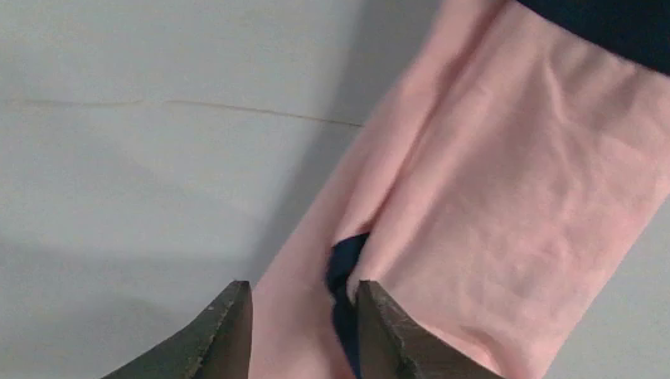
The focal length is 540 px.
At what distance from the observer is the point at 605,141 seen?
0.498ft

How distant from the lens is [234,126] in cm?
16.7

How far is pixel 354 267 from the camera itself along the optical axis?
0.162 meters

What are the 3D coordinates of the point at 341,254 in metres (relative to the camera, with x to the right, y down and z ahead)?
(0.002, 0.020, 0.161)

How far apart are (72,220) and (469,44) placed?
132 mm

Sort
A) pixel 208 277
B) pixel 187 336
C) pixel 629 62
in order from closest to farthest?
pixel 187 336
pixel 629 62
pixel 208 277

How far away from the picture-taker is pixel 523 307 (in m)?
0.159

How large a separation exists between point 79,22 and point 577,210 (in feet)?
0.510

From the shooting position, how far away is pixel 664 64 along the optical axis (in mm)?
150

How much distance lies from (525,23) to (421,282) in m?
0.077

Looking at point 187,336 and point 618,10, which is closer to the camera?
point 187,336

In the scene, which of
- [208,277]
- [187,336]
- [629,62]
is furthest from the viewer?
[208,277]

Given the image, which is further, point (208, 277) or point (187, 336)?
point (208, 277)

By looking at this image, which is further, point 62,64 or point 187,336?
point 62,64

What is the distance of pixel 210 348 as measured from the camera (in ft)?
0.304

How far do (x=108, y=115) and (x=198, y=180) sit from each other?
34 millimetres

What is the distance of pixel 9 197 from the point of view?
16.8 centimetres

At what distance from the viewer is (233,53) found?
0.539 feet

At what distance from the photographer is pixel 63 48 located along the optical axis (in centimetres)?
16.3

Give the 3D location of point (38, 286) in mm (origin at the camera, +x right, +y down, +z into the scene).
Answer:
(-98, 32, 172)

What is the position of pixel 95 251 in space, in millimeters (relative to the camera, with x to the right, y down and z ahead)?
(-78, 20, 170)

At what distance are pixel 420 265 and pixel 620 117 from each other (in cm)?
6.7

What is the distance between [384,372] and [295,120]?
92 millimetres
